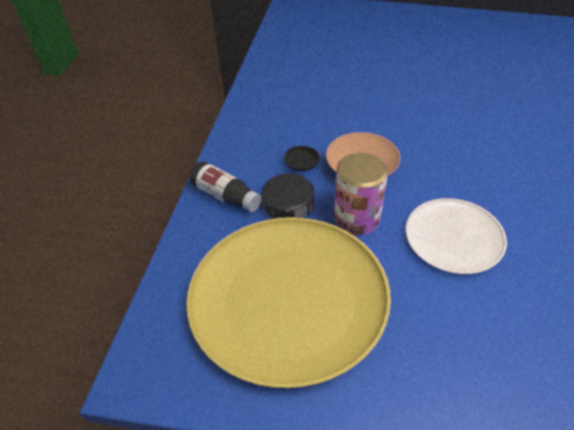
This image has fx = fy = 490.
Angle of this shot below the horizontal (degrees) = 47
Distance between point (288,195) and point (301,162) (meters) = 0.123
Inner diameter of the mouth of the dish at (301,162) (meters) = 0.058
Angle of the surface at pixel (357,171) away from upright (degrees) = 90
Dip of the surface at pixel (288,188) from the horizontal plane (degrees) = 0
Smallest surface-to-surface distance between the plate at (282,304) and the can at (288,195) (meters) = 0.010
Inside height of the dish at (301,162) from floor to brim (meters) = 0.011
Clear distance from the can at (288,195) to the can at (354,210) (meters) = 0.035
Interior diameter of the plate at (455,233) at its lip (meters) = 0.148
